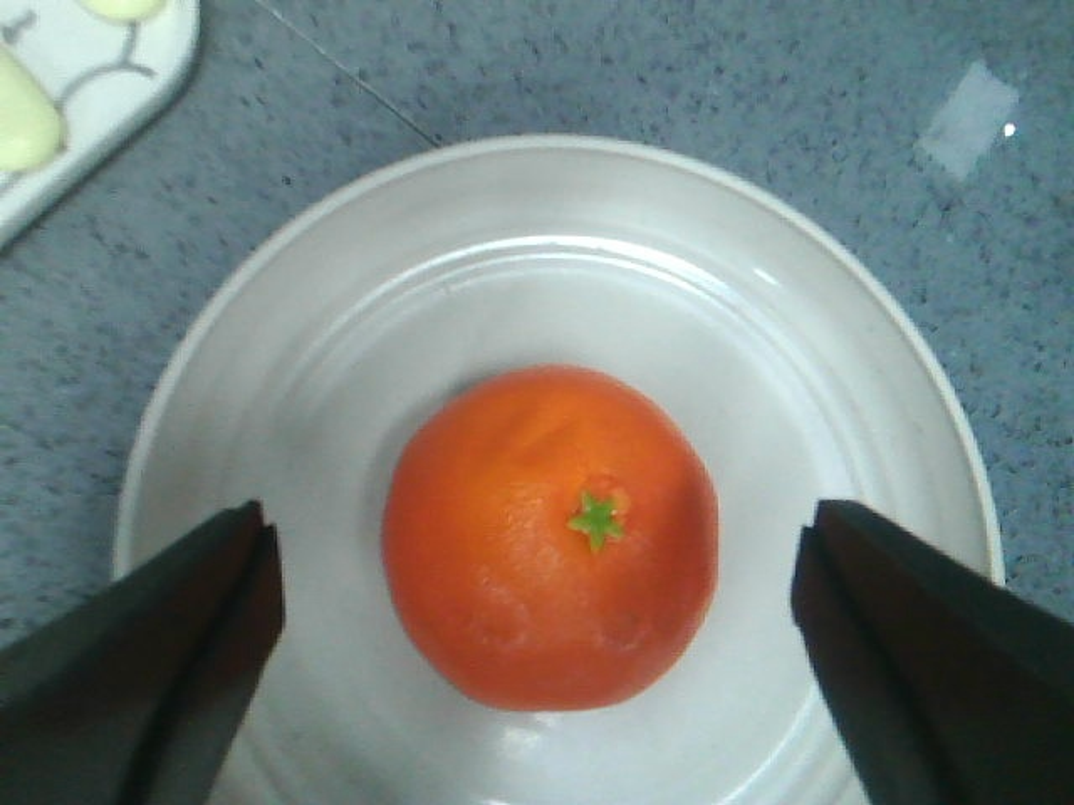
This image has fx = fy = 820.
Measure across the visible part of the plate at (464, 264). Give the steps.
Actual span: about 19.1 cm
Edge pixels: (130, 470), (982, 470)
Span in the image = 982 - 130 = 852 px
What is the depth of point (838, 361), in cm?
21.4
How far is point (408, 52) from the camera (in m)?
0.23
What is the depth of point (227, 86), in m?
0.22
